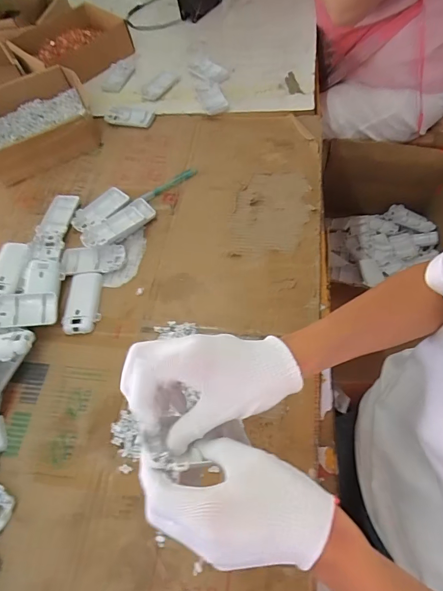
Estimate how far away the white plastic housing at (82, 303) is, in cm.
55.2
